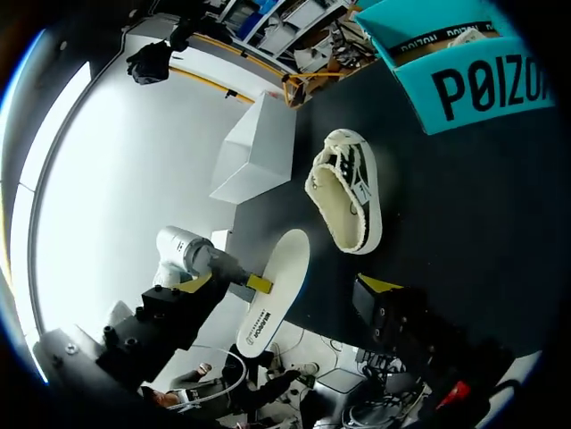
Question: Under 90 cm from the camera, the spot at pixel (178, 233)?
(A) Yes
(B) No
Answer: (A)

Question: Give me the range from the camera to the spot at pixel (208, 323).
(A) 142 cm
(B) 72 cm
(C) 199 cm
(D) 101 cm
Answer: (A)

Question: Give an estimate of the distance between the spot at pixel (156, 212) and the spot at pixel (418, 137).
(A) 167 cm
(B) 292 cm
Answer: (A)

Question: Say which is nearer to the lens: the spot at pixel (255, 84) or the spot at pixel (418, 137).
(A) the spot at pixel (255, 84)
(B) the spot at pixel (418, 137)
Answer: (B)

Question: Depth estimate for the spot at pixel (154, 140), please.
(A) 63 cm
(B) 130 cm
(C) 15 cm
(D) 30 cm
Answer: (B)

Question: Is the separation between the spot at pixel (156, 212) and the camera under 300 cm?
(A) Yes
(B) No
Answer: (A)

